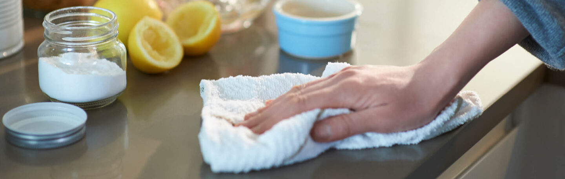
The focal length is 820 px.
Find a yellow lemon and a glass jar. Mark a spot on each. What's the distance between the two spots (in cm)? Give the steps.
Yellow lemon: at (154, 46), depth ~ 85.4 cm
Glass jar: at (81, 57), depth ~ 75.7 cm
Gap in the image plane ~ 5.4 cm
Depth gap = 85.4 - 75.7 = 9.7 cm
Distance = sqrt(gap in the image plane**2 + depth gap**2) = sqrt(5.4**2 + 9.7**2) = 11.1 cm
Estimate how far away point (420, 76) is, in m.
0.712
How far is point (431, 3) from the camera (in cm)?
111.5
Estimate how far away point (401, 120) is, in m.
0.697
